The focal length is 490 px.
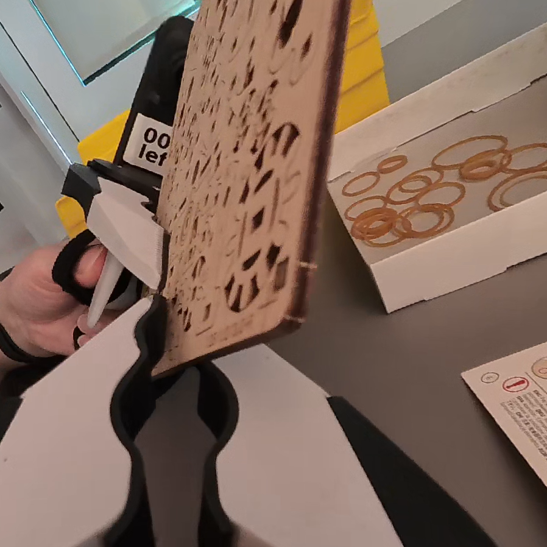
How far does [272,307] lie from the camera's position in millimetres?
72

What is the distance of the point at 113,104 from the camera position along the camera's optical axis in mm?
2667

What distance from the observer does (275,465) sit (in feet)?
0.256

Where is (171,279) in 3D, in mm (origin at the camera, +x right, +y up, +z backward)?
(-34, -3, -151)

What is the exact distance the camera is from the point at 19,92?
223.6 cm

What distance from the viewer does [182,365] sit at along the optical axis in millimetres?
111

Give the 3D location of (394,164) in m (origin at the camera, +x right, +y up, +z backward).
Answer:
(0.080, 0.074, -0.404)

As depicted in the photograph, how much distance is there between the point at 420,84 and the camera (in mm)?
512

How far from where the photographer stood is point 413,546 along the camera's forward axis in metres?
0.068

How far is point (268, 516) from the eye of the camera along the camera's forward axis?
69 millimetres

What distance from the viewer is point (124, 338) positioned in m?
0.107
